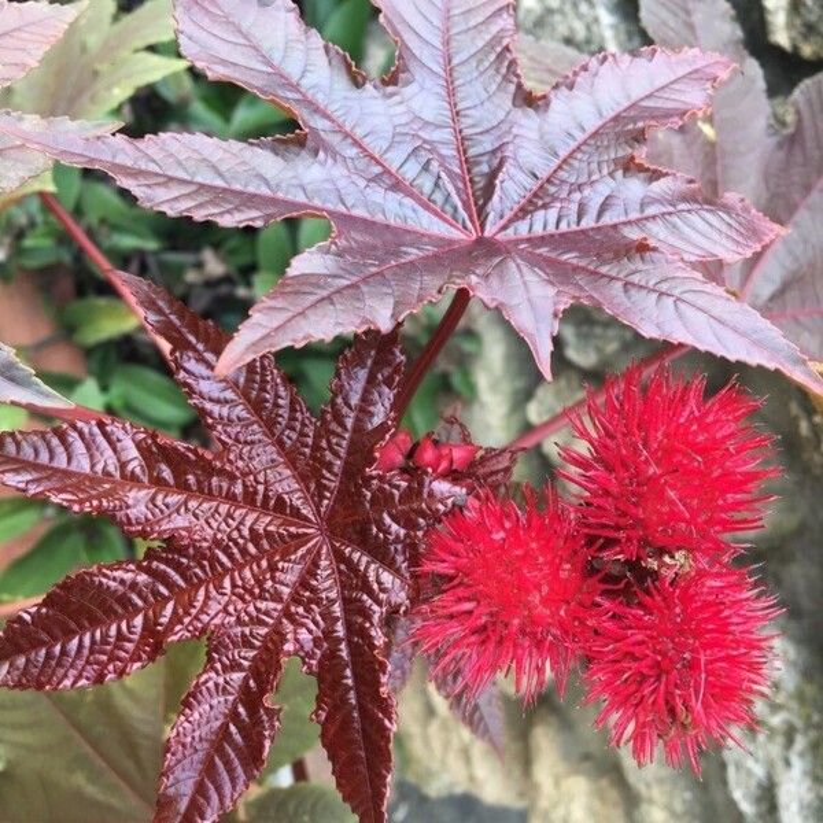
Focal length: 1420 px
(1) Looking at this photo, what's the depth of the red flower cluster located at 619,574 in centimetres? Return JSON.
Solution: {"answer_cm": 22.4}
(2) The red spiky seed pod located at 670,469 is how far from the camera in centimetres? Return JSON.
Solution: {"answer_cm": 21.6}
(3) Report the depth value at pixel 480,228. In centimetres, please. Return JSON.
Solution: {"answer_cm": 23.2}
(4) Work out how far pixel 770,339 is from the camera's viewpoint. In centimetres, please. Return JSON.
Solution: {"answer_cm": 20.9}
